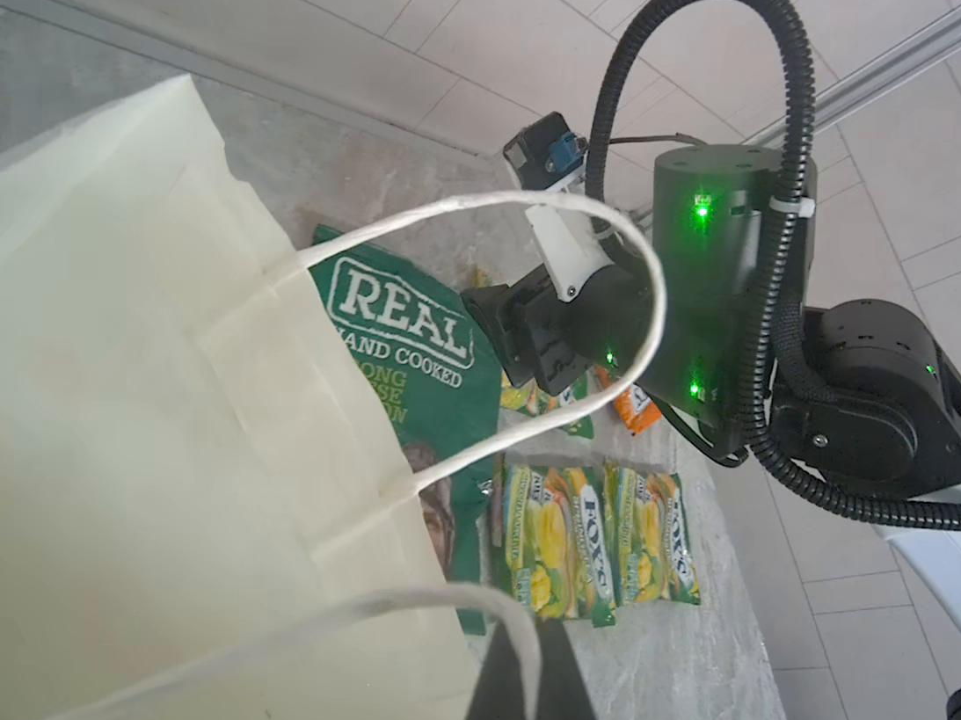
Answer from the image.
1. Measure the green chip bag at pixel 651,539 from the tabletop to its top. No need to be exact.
The green chip bag at pixel 651,539 stands 19 mm high.
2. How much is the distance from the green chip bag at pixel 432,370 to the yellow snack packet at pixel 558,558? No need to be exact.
A straight line from the green chip bag at pixel 432,370 to the yellow snack packet at pixel 558,558 would be 199 mm long.
